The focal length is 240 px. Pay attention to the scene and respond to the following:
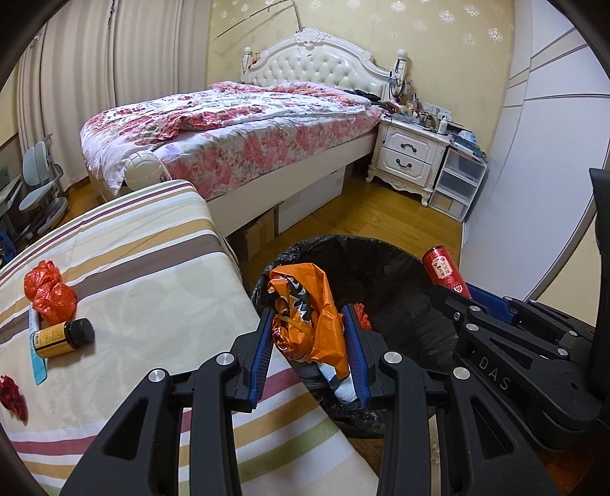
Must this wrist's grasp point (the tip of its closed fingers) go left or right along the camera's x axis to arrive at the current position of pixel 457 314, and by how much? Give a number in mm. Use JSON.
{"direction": "right", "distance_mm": 89}

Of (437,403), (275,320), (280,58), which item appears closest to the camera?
(437,403)

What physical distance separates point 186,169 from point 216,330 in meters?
0.54

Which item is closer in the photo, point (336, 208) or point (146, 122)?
point (146, 122)

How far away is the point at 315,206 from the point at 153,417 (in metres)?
1.39

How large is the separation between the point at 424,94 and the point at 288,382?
2200mm

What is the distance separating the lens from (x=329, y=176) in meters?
1.33

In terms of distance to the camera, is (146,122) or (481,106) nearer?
(146,122)

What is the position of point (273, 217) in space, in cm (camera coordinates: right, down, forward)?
(-16.3, -18.3, 108.5)

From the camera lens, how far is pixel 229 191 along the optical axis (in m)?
0.71

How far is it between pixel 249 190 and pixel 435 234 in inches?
47.19

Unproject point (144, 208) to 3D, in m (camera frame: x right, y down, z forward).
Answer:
(-0.213, -0.062, 0.244)

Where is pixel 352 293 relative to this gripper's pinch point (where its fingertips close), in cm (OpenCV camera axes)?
(7.3, 2.6, 24.6)

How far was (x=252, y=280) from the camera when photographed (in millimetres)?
1000

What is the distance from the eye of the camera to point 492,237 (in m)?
0.78

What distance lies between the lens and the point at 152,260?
7.26 inches

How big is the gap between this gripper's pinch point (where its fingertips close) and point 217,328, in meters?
0.07

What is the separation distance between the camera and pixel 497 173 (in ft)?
3.30

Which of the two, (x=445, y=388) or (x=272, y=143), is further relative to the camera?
(x=272, y=143)

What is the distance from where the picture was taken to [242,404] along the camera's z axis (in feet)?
0.21

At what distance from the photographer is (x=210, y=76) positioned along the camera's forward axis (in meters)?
2.25

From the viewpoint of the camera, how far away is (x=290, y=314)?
0.355ft

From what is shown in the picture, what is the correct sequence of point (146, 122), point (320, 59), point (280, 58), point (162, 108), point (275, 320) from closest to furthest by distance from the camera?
1. point (275, 320)
2. point (146, 122)
3. point (162, 108)
4. point (320, 59)
5. point (280, 58)

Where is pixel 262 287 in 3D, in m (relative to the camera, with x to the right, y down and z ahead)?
(-0.053, 0.036, 0.267)

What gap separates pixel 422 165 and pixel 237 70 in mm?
2552

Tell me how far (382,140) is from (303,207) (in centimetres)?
87.4

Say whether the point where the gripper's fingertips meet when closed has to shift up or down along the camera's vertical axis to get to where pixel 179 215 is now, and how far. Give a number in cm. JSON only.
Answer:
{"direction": "up", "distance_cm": 8.3}
